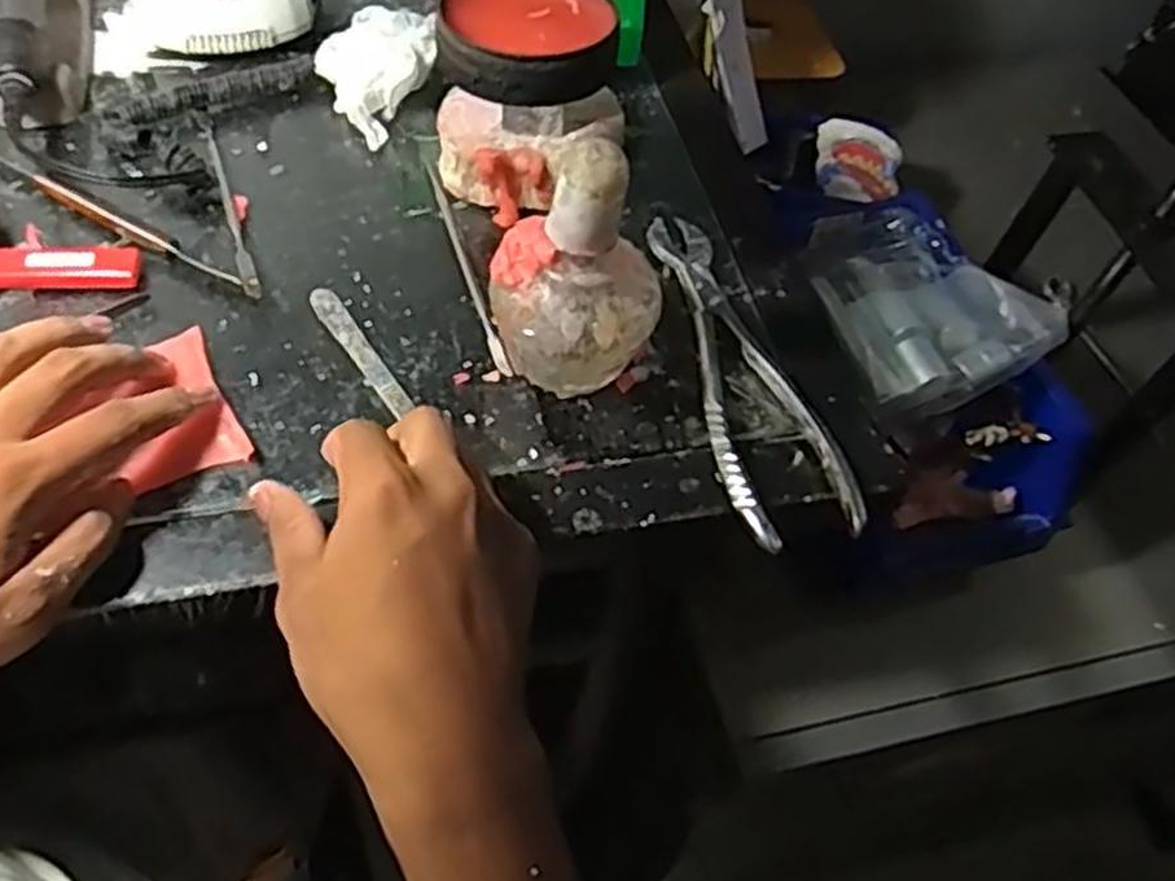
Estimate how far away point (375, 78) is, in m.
0.54
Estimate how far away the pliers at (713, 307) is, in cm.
46.1
